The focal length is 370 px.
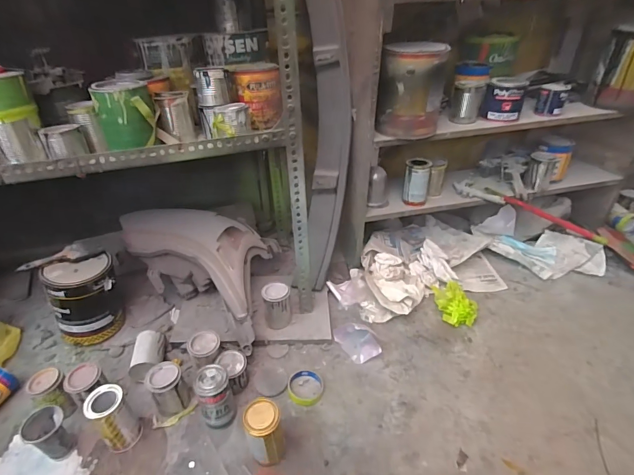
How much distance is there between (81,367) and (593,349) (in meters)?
1.25

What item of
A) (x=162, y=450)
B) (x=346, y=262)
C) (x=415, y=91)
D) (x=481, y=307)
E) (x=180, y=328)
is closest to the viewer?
(x=162, y=450)

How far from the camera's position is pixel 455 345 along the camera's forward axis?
1.00 m

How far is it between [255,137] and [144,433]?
689 millimetres

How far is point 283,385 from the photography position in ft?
2.89

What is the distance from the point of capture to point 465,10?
3.792 feet

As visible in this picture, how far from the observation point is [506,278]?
3.992 ft

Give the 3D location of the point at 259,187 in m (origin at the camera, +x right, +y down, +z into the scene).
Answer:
(-0.212, -0.182, 1.345)

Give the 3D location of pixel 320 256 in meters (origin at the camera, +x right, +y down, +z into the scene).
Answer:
(0.008, 0.056, 1.097)

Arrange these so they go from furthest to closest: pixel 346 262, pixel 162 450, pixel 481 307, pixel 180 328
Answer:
pixel 346 262
pixel 481 307
pixel 180 328
pixel 162 450

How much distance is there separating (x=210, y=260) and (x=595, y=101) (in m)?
1.27

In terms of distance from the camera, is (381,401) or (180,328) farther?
(180,328)

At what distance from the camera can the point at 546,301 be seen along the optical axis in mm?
1141

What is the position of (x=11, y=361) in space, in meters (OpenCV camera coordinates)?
(-0.829, 0.336, 0.966)

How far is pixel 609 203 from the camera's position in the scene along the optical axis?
4.473ft

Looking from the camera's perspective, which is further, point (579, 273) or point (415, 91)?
point (579, 273)

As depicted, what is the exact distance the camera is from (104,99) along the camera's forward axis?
68.4 cm

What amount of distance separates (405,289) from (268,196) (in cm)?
60.7

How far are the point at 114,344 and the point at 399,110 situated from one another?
3.268 ft

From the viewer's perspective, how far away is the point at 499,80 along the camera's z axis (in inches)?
43.15

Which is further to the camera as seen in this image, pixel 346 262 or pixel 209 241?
pixel 346 262

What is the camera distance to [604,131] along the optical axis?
1.30 metres

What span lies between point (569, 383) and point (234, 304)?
2.694 feet
